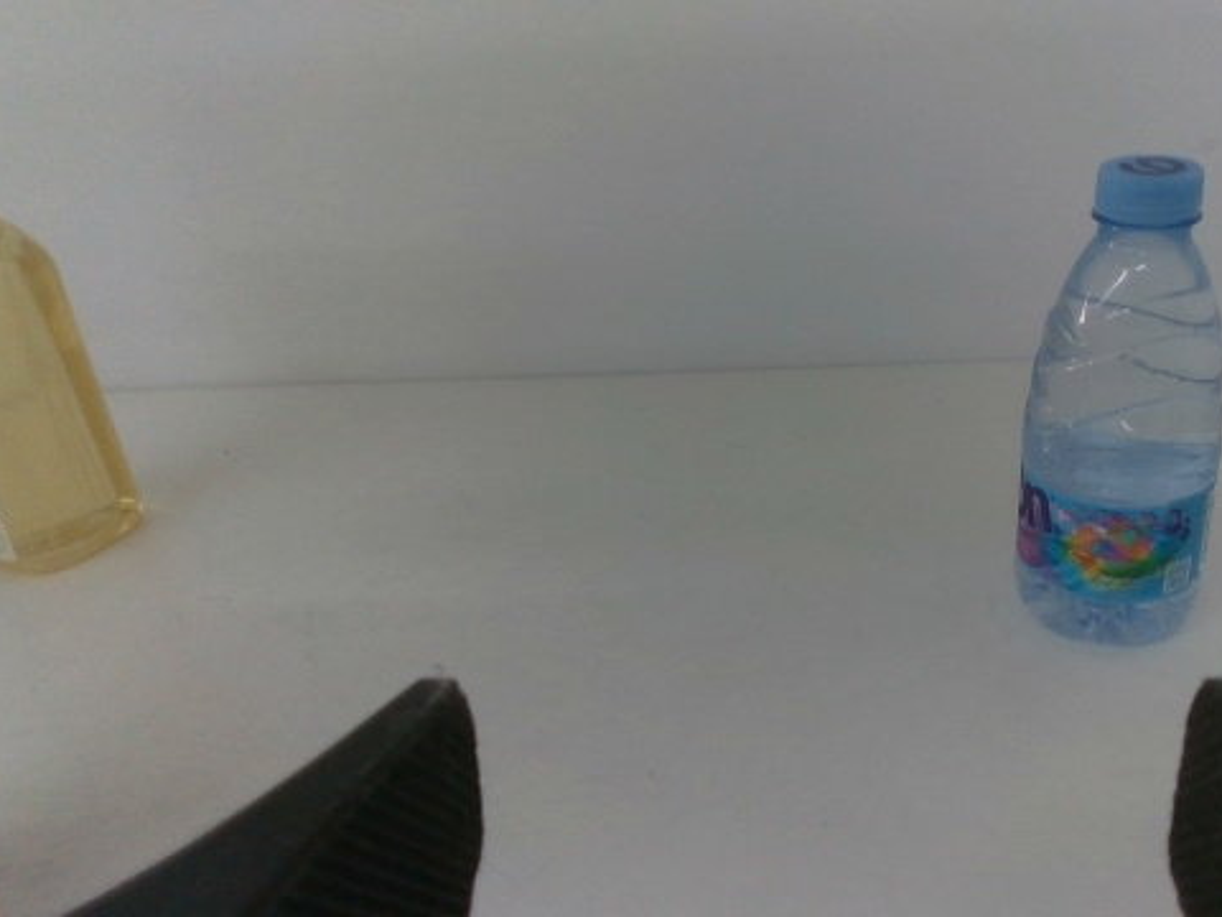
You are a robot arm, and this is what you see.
If the blue cap at (1149, 187) and the bottle at (1126, 398) were each packed in a box cut exactly to size, which box would the bottle at (1126, 398) go into, the bigger box or the smaller box?
=> The bigger box
If an object at the centre and the blue cap at (1149, 187) were listed from right to left, would the blue cap at (1149, 187) be listed after or before the centre object?
=> Before
